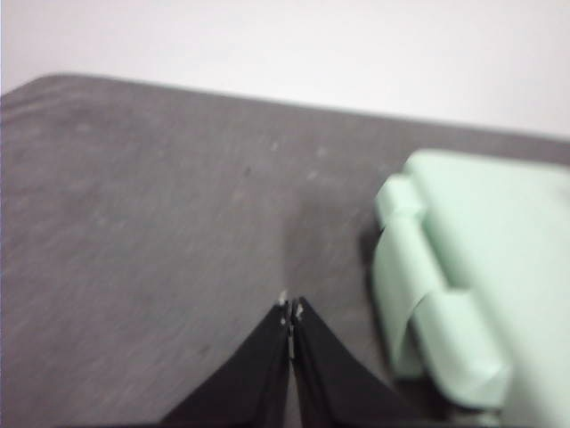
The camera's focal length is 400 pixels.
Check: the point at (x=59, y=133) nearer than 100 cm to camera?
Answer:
Yes.
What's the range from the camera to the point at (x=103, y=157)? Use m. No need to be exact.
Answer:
0.44 m.
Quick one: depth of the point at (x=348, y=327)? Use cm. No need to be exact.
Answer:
28 cm.
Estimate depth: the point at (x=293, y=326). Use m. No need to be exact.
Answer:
0.10 m.
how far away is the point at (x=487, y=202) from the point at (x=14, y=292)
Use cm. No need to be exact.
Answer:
32 cm.
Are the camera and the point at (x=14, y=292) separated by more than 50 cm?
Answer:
No.
